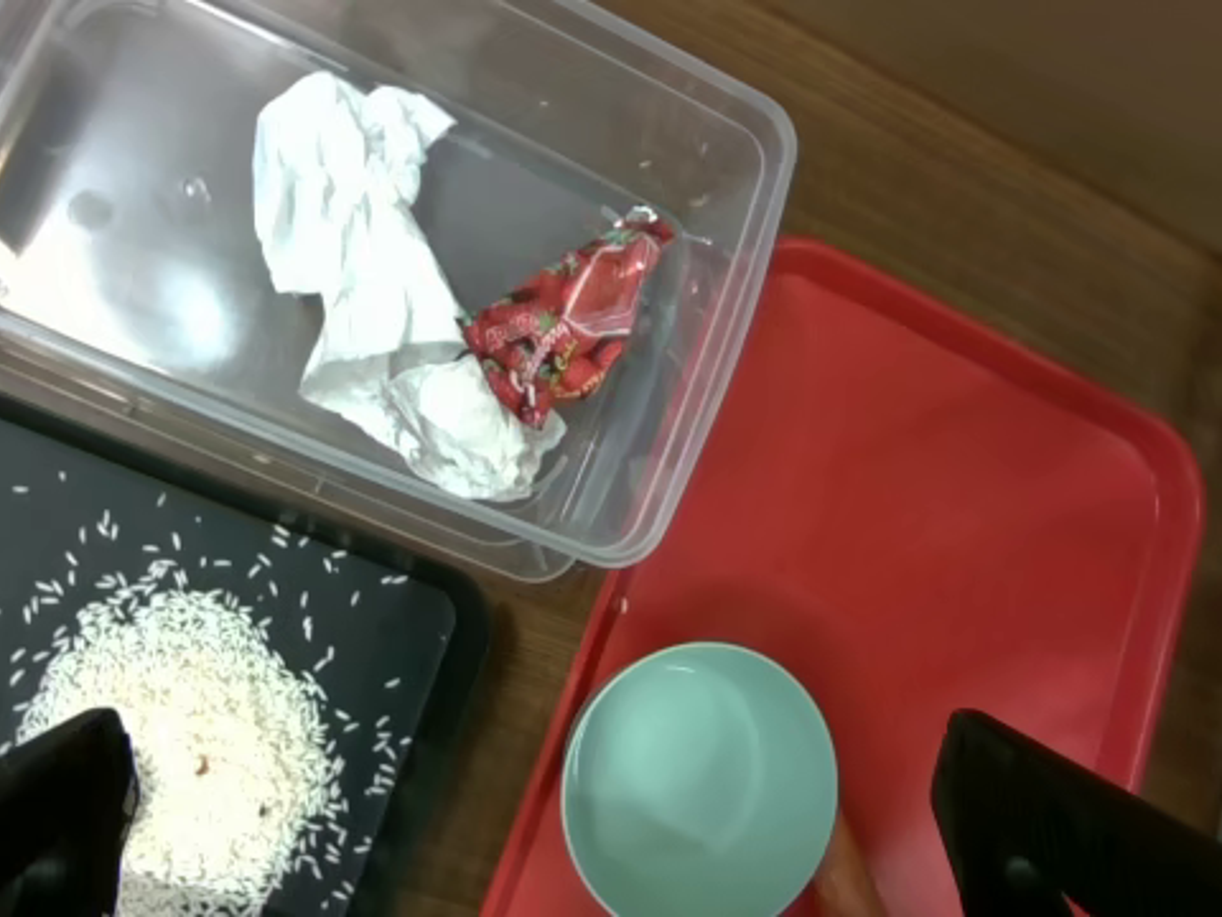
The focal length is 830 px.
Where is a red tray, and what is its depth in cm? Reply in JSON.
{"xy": [933, 538], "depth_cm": 41.8}
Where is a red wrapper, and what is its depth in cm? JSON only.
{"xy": [548, 334], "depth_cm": 35.5}
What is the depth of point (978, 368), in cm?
43.3
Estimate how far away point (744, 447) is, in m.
0.401
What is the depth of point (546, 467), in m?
0.373
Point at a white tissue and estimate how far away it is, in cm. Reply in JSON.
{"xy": [344, 141], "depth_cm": 33.5}
